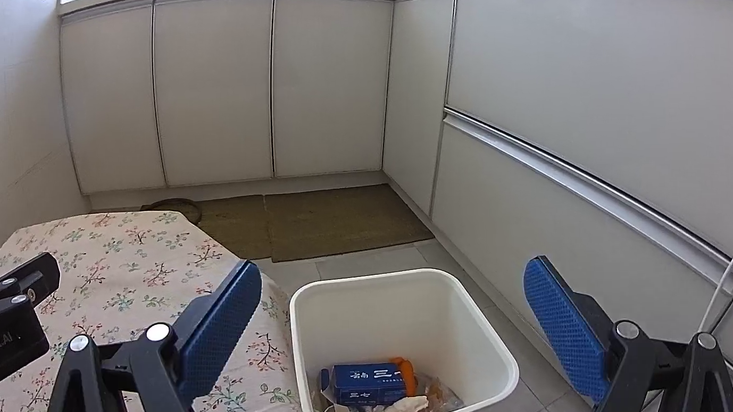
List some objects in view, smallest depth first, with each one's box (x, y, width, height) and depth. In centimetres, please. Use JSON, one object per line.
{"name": "blue box", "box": [332, 363, 74, 43], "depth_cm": 41.5}
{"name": "brown floor mat", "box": [265, 184, 169, 78], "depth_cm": 99.3}

